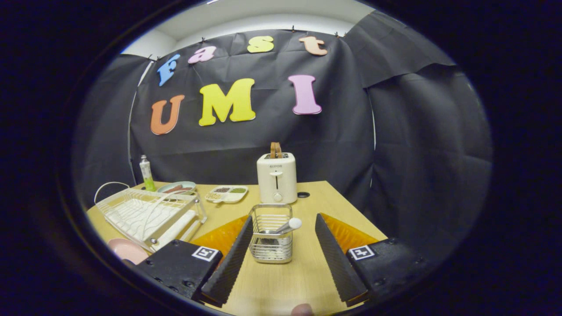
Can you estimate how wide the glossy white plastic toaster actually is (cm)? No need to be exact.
12cm

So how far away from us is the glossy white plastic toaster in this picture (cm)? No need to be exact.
42cm

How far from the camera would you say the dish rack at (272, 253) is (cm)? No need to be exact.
18cm

